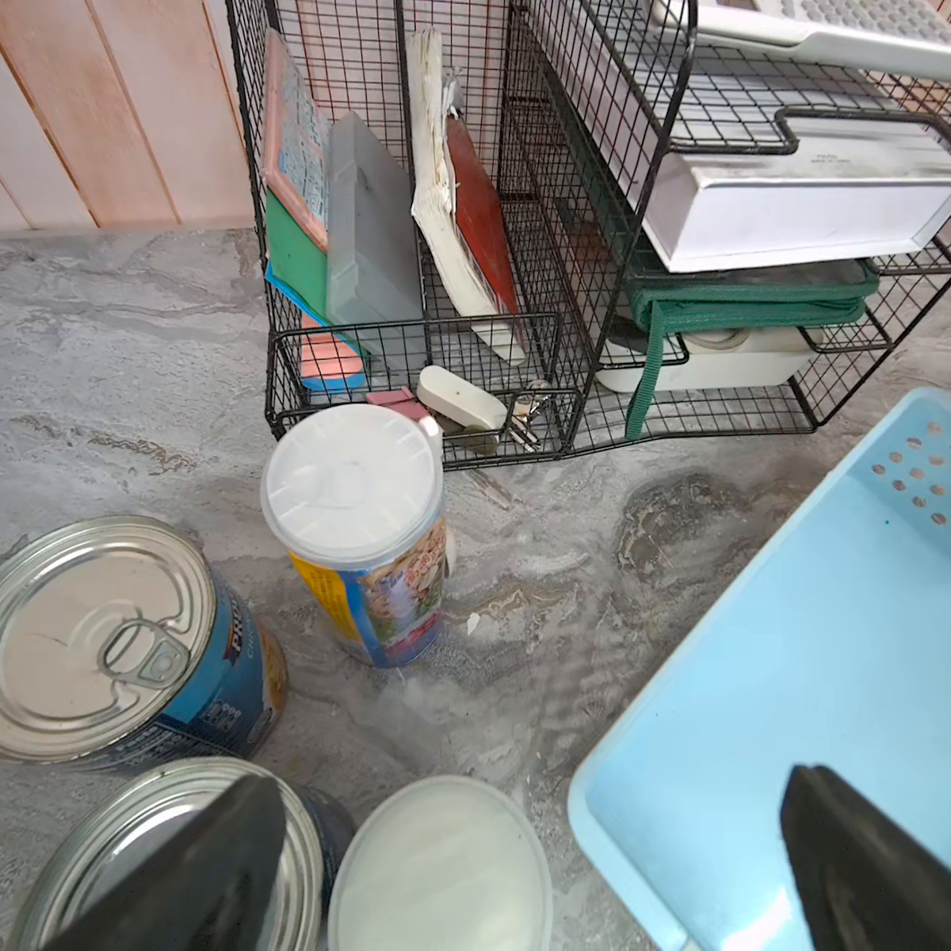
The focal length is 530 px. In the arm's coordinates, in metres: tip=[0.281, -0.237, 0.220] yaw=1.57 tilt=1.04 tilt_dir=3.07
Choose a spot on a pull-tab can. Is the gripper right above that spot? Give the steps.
Pull-tab can: pixel (111, 662)
Where the gripper would land: (497, 814)
Error right in the picture ≈ -0.139 m
Error up in the picture ≈ 0.044 m
Picture right, in the arm's axes = (cos(yaw), sin(yaw)) = (cos(1.57), sin(1.57)) = (0.001, 1.000)
Picture up, in the arm's axes = (-sin(yaw), cos(yaw)) = (-1.000, 0.001)
Move = error right × picture right + error up × picture up = -0.139 × (0.001, 1.000) + 0.044 × (-1.000, 0.001) = (-0.044, -0.139) m
New position = tip + move = (0.281, -0.237) + (-0.044, -0.139) = (0.237, -0.376) m
Length of the move = √((-0.044)² + (-0.139)²) = 0.146 m
Lined up (within 0.02 m)? 0.146 ≥ 0.02, so no
